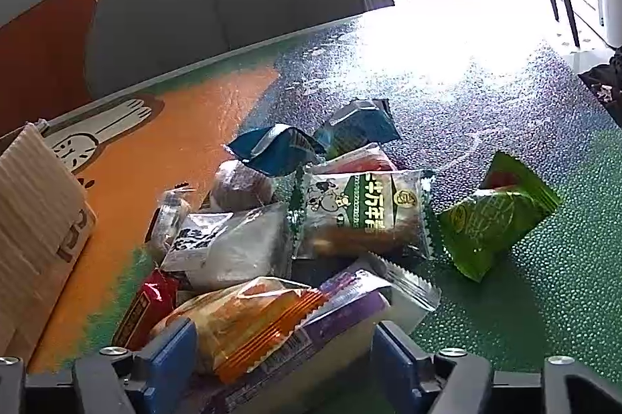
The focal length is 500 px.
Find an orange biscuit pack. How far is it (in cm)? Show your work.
Pixel: (246, 324)
Edge pixels: (218, 290), (269, 354)
Size in the image = √((269 − 218)² + (354 − 290)²) = 82 px
Real size ≈ 3.0 cm
Depth = focal length × real size ÷ size in the image = 500 × 3.0 ÷ 82 = 18.3 cm
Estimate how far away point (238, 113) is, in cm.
44.3
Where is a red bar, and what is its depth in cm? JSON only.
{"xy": [146, 310], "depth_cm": 24.0}
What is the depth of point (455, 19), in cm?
44.2
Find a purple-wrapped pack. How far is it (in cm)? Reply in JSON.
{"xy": [300, 370], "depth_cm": 18.8}
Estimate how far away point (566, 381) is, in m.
0.077
